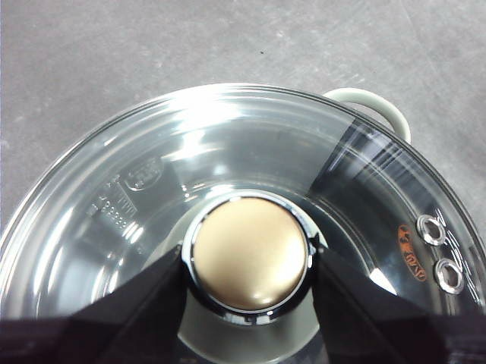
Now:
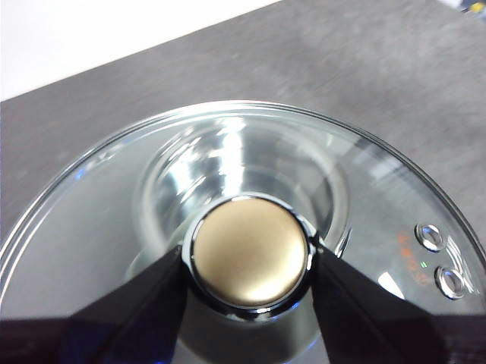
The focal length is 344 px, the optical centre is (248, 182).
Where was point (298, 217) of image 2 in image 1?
moved
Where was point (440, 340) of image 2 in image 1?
on the gripper
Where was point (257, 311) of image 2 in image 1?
moved
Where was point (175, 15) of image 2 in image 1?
out of view
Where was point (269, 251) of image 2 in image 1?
moved
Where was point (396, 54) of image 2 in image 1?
out of view
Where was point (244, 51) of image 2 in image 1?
out of view
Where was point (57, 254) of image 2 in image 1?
out of view
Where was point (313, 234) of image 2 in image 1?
moved
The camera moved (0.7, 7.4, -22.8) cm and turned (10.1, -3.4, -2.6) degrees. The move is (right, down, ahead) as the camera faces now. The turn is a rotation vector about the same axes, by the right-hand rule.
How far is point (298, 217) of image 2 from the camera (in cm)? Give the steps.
Match in image 1: it moved, so can't triangulate
Estimated depth ≈ 11.4 cm
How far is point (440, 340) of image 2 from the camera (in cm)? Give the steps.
Match in image 1: it moves with the camera, so can't triangulate
Estimated depth ≈ 5.4 cm
